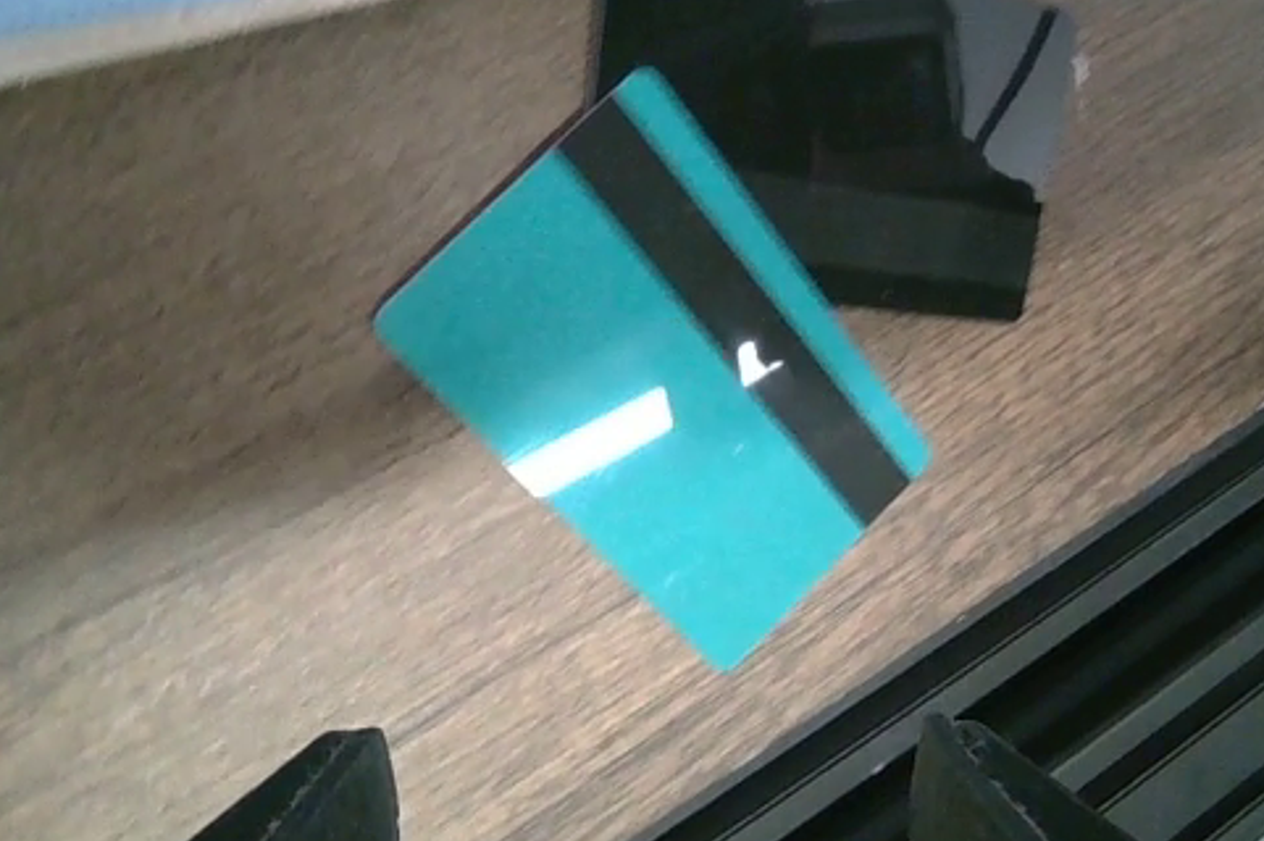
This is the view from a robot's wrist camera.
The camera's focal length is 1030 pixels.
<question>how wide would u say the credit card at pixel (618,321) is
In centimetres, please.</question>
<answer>It's about 5.4 centimetres across.</answer>
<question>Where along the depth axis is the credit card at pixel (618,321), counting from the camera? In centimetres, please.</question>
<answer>Close to 15.6 centimetres.</answer>
